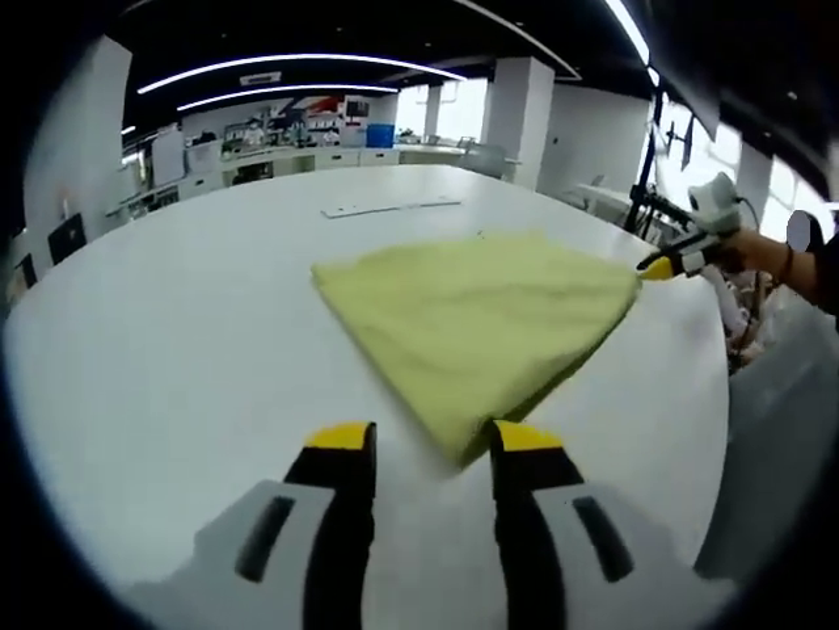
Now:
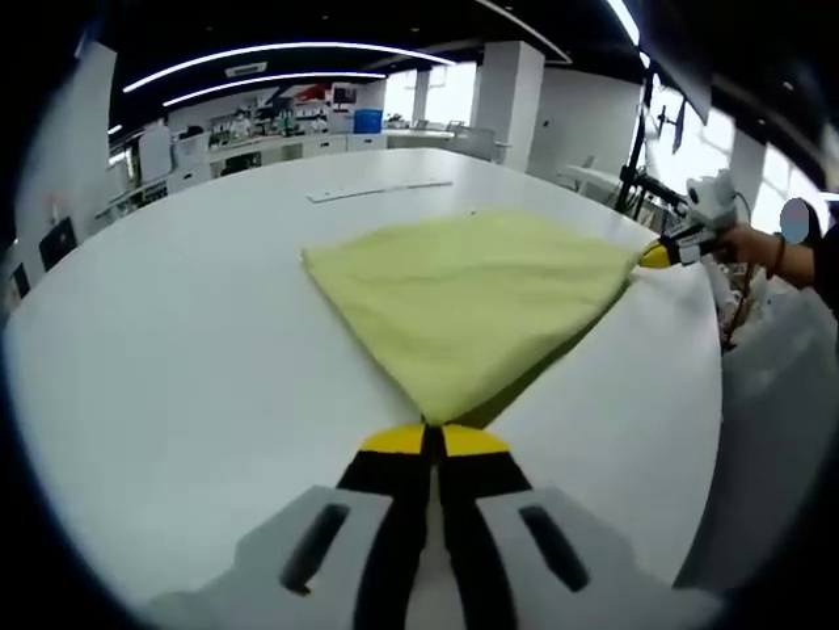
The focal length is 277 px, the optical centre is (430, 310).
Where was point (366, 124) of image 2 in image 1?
[378, 138]
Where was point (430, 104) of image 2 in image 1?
[441, 119]
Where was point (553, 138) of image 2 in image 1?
[563, 155]
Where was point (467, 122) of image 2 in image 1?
[478, 138]
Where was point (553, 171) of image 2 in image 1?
[563, 188]
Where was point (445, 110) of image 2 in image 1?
[456, 126]
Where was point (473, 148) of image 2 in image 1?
[484, 165]
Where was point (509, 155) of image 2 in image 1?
[519, 172]
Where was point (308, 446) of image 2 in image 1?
hidden
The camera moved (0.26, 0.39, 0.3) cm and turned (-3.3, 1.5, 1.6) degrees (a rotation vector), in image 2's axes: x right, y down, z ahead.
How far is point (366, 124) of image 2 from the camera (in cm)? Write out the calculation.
Same point in image 1: (378, 138)
Lens distortion: too large to triangulate
Depth by eye ≈ 209.2 cm
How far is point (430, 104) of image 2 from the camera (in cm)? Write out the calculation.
Same point in image 1: (441, 119)
Lens distortion: too large to triangulate
Depth by eye ≈ 473.4 cm
